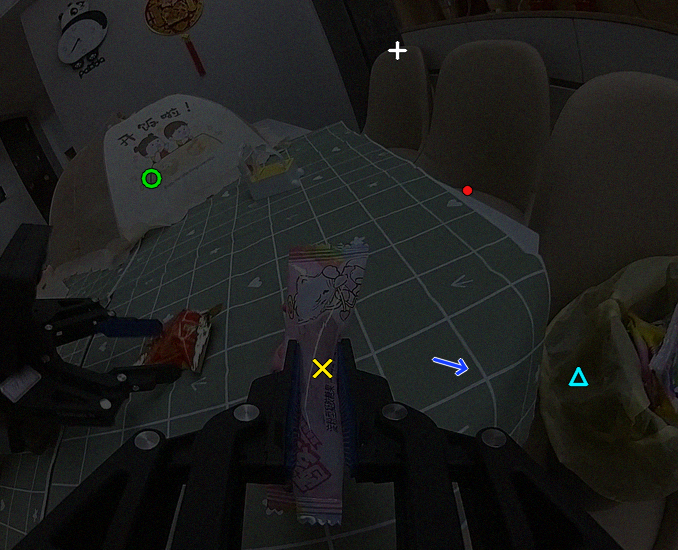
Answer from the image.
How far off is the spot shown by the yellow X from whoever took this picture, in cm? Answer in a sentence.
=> The z-distance from the camera to the spot shown by the yellow X is 11.1 cm.
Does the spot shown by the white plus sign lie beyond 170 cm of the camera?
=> No
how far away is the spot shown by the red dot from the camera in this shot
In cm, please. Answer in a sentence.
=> The depth at the spot shown by the red dot is 96.7 cm.
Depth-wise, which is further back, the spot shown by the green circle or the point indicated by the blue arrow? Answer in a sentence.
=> Between the spot shown by the green circle and the point indicated by the blue arrow, the one lying at greater depth is the spot shown by the green circle.
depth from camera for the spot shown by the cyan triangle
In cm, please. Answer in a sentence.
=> The spot shown by the cyan triangle lies at roughly 23.9 cm from the camera.
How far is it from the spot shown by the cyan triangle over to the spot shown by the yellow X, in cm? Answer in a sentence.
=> The spot shown by the cyan triangle and the spot shown by the yellow X sit about 27.9 cm from each other.
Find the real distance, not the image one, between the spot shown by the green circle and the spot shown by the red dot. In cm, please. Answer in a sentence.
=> Measured point to point, the spot shown by the green circle and the spot shown by the red dot are 89.3 cm apart.
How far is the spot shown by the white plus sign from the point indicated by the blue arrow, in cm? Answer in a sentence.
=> Between the spot shown by the white plus sign and the point indicated by the blue arrow, the distance is 136.5 cm.
